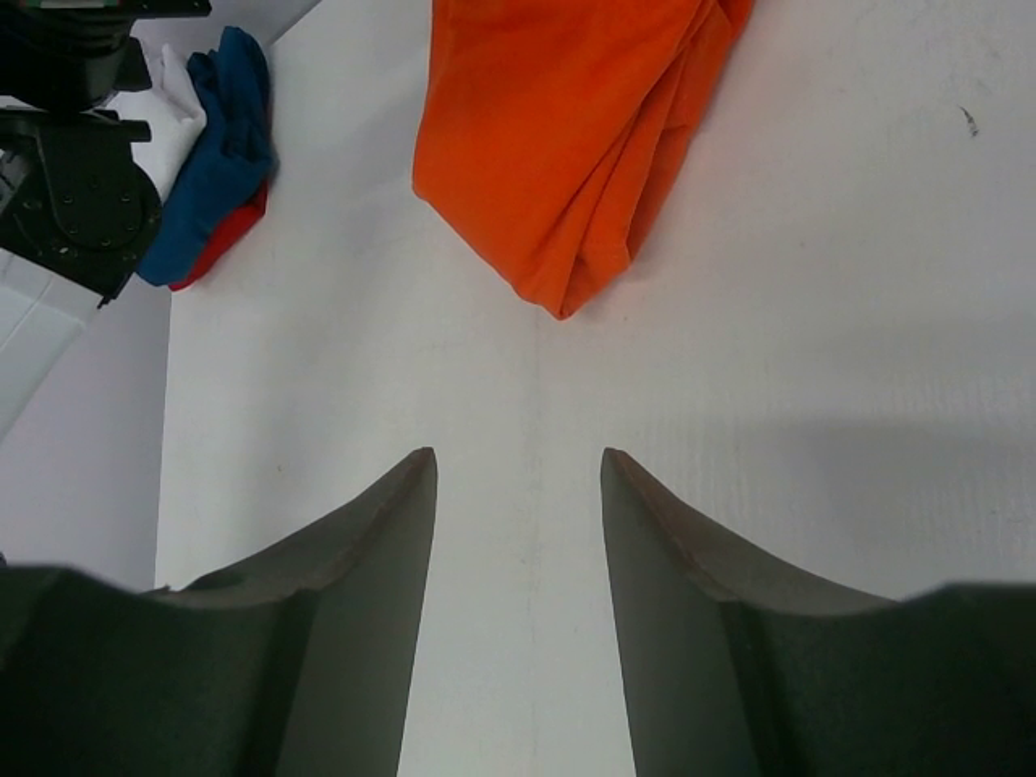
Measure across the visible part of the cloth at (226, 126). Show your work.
True span ≈ 24.0 cm
Opposite edges: (193, 265), (249, 36)
Apparent span = √((249 − 193)² + (265 − 36)²) = 236 px
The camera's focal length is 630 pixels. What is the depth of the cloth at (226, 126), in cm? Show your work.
Distance from the camera = focal length × true span / apparent span = 630 × 24.0 / 236 = 64.1 cm
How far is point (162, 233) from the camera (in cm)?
62.7
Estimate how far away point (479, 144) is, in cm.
35.0
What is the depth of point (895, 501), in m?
0.256
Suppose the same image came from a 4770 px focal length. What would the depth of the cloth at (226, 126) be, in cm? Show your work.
Distance from the camera = focal length × true span / apparent span = 4770 × 24.0 / 236 = 485.1 cm
